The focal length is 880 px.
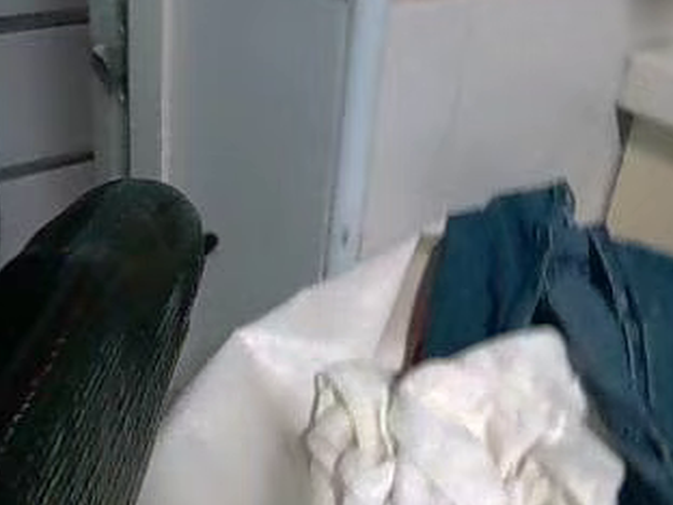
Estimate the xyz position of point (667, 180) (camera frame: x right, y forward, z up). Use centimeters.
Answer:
(19.0, 48.7, 4.1)

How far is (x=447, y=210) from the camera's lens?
0.406 meters

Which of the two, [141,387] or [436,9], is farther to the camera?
[436,9]

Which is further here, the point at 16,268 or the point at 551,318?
the point at 551,318

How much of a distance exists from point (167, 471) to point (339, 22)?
0.555ft

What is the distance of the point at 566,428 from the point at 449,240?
0.089 metres

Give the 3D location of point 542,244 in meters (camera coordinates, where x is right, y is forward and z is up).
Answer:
(0.087, 0.364, 0.003)

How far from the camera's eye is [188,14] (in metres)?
0.401

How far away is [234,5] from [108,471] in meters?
0.320

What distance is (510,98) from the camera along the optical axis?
0.397m

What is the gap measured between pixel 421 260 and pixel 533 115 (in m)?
0.104

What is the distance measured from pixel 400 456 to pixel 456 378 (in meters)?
0.037

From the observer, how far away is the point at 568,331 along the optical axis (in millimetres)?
346

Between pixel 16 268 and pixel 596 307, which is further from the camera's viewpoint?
pixel 596 307

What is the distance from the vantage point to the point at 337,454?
0.314 m

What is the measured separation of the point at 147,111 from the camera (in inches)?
17.09

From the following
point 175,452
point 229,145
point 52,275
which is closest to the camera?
point 52,275

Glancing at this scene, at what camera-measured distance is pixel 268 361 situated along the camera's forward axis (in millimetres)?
333

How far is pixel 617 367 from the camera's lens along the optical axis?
341 mm

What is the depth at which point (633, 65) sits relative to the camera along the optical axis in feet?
1.527

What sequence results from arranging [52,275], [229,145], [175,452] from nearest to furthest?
[52,275], [175,452], [229,145]

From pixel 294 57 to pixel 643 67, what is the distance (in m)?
0.218

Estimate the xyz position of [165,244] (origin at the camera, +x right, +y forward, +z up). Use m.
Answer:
(-0.017, 0.092, 0.001)
